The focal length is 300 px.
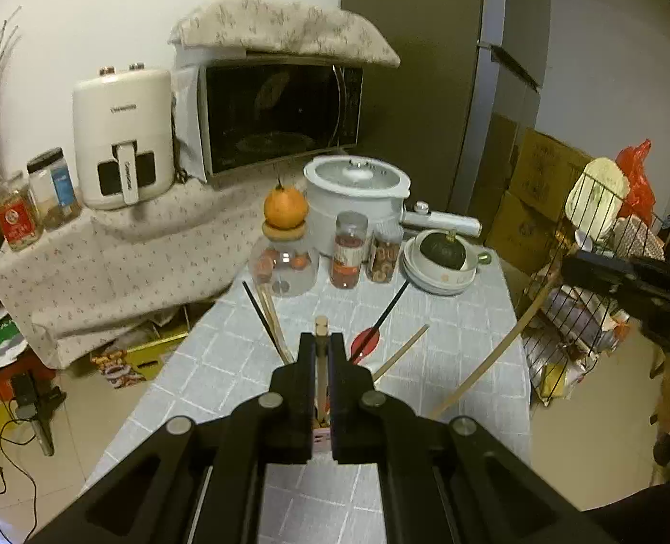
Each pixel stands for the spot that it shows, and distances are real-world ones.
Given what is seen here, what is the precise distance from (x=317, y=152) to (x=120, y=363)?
726mm

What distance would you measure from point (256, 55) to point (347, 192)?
349 mm

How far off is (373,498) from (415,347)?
269 millimetres

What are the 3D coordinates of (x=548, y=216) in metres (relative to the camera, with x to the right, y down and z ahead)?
(0.857, -0.217, 0.935)

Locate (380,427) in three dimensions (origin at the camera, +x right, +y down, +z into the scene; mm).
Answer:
(13, 41, 70)

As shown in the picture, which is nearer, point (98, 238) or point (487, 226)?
point (98, 238)

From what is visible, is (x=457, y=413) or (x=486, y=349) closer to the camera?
(x=457, y=413)

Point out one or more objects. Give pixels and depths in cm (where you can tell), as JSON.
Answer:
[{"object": "red spoon", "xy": [366, 343], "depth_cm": 31.3}, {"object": "wire rack", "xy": [583, 312]}, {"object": "orange", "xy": [285, 207], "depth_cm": 48.1}, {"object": "wooden chopstick", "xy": [319, 324]}, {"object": "black chopstick", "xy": [257, 307]}, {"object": "green squash", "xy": [441, 259], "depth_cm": 56.0}]

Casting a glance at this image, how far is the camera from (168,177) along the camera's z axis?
559 millimetres

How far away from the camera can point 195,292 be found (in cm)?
65.5

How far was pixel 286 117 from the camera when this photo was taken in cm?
60.1

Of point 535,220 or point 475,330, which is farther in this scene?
point 535,220

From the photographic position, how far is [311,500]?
11.10 inches

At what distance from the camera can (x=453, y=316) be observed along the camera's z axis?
1.826ft

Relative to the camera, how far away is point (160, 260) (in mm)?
597

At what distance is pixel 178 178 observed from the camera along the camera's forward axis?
602 mm

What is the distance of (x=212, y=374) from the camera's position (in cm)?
40.6

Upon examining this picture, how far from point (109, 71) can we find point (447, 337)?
869 millimetres
